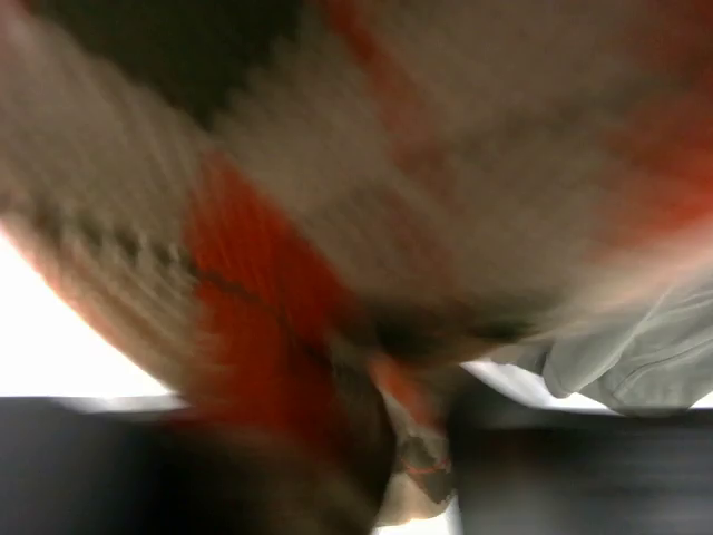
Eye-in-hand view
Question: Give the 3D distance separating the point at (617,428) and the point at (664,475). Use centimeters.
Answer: 0.4

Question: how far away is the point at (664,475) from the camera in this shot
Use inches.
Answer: 1.2

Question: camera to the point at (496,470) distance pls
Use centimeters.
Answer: 3.6

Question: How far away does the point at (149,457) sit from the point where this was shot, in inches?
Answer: 1.3

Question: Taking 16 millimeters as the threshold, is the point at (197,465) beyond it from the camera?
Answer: yes

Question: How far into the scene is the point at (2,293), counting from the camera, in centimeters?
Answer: 36.6

